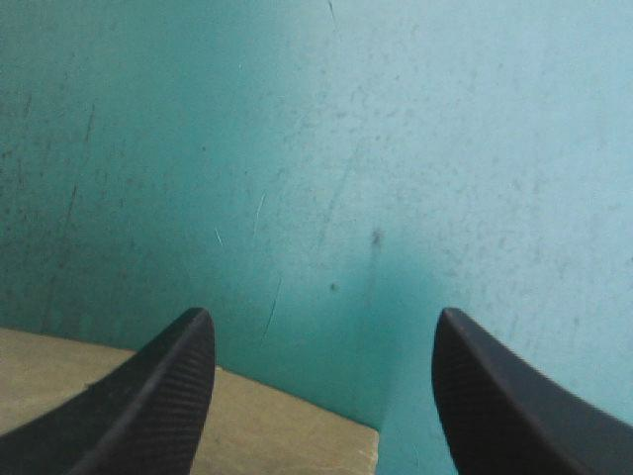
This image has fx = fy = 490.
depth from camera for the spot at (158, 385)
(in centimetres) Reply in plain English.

The spot at (158, 385) appears at a camera distance of 8.6 centimetres.

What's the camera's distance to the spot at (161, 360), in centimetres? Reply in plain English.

The spot at (161, 360) is at a depth of 9.1 centimetres.

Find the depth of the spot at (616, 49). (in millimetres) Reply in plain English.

From the lens, the spot at (616, 49) is about 273 millimetres away.

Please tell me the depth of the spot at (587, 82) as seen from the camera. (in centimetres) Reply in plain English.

The spot at (587, 82) appears at a camera distance of 27.4 centimetres.

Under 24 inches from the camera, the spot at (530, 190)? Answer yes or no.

Yes.

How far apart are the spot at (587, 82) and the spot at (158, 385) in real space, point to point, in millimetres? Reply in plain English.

A string stretched from the spot at (587, 82) to the spot at (158, 385) would measure 279 millimetres.

